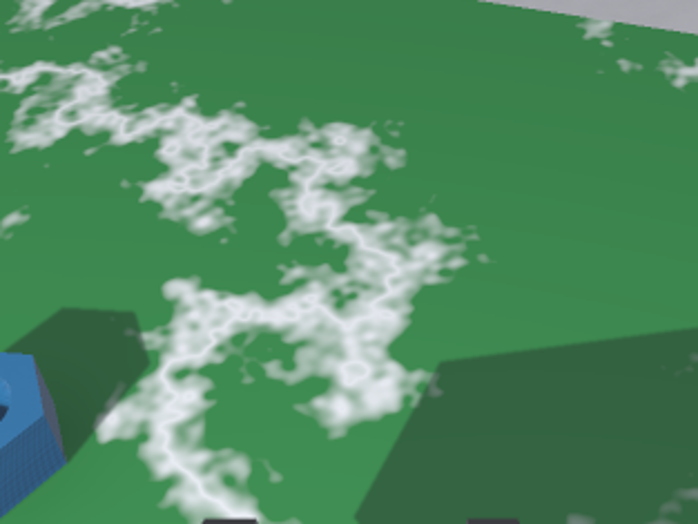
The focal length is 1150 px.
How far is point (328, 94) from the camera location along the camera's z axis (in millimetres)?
278

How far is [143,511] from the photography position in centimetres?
19.4

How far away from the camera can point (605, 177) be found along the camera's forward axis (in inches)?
9.62

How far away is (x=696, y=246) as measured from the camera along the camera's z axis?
22.6 centimetres

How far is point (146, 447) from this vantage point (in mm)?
204

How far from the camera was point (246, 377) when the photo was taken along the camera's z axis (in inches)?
8.40
